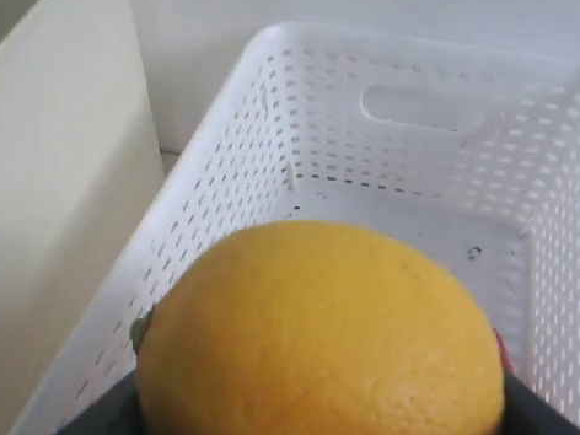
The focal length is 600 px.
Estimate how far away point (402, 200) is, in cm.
30.5
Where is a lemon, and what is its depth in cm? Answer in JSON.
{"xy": [320, 366], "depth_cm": 8.2}
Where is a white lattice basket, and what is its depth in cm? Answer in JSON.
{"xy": [541, 159], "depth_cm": 26.5}
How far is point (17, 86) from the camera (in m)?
0.160
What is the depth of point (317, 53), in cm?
25.9
